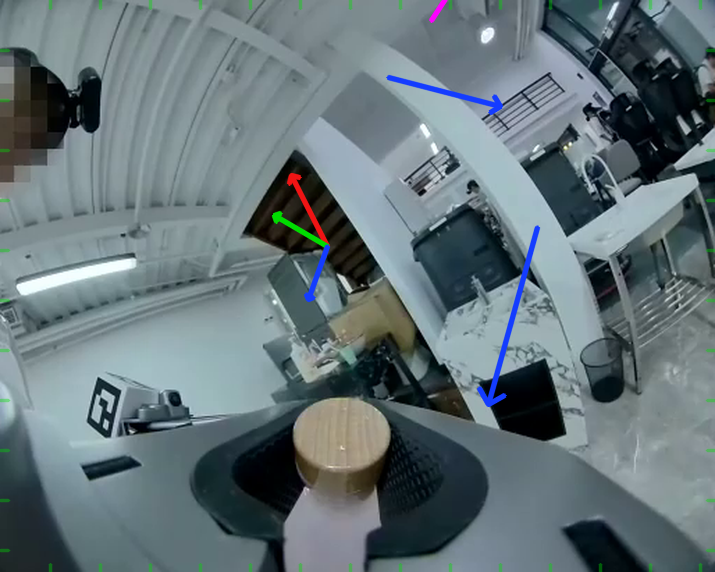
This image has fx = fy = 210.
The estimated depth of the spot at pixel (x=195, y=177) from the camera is 1.6 metres.
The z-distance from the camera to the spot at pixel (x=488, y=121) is 4.8 metres.
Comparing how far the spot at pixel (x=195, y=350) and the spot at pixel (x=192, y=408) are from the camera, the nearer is the spot at pixel (x=192, y=408).
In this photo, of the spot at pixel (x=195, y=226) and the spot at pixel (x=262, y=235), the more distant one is the spot at pixel (x=262, y=235).
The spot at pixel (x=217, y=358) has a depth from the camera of 2.7 metres.
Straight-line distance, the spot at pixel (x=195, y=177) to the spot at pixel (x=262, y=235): 1.2 metres.
